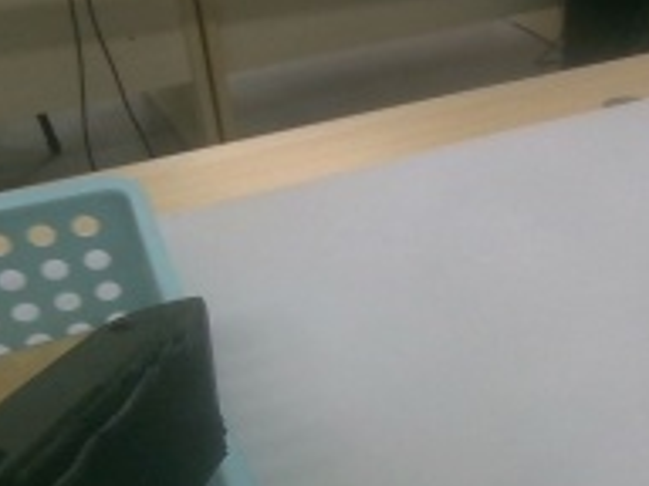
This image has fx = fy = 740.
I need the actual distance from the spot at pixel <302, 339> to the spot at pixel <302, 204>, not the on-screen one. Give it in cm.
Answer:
The real-world distance between the spot at pixel <302, 339> and the spot at pixel <302, 204> is approximately 10.7 cm.
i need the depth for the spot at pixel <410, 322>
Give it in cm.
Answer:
Along the camera's viewing axis, the spot at pixel <410, 322> is 34.4 cm out.
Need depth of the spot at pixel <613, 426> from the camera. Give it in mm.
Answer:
Measured from the camera, the spot at pixel <613, 426> is 284 mm away.
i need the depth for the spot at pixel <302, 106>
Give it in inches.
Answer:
The depth of the spot at pixel <302, 106> is 72.8 in.
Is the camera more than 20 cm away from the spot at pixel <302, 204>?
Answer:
Yes.
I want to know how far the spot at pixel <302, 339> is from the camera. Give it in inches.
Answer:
The z-distance from the camera to the spot at pixel <302, 339> is 13.5 in.
